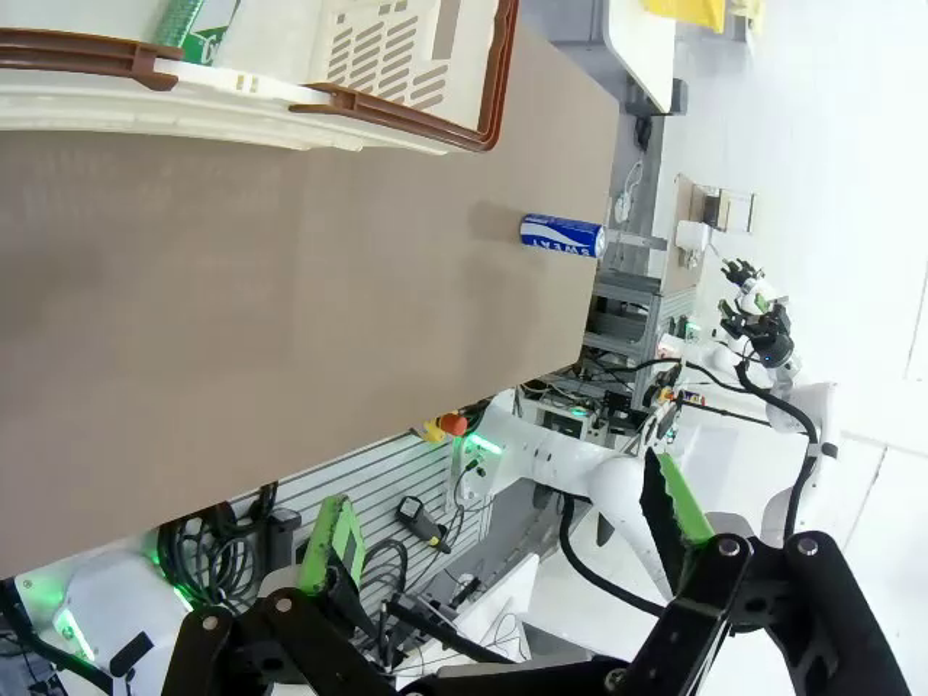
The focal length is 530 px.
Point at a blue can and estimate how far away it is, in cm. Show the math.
Position in the image: (561, 237)
Endpoints: (519, 228), (603, 242)
Size in the image = √((603 - 519)² + (242 - 228)²) = 85 px
True size ≈ 13.3 cm
Depth = focal length · true size / size in the image = 530 · 13.3 / 85 = 82.9 cm
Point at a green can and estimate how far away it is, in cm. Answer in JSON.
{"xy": [181, 22], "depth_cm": 26.8}
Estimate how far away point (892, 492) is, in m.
3.52
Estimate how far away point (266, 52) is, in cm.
37.2
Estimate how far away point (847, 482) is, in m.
3.79
